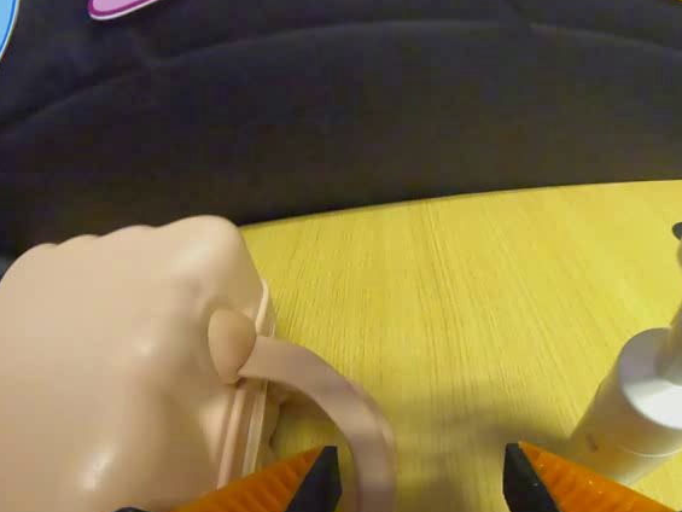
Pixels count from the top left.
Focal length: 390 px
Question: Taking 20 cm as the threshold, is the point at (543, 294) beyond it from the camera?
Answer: yes

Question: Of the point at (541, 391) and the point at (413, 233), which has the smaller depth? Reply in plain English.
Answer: The point at (541, 391) is nearer.

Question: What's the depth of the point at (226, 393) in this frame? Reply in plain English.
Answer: It's roughly 16.0 cm from the lens.

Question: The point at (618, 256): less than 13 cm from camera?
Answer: no

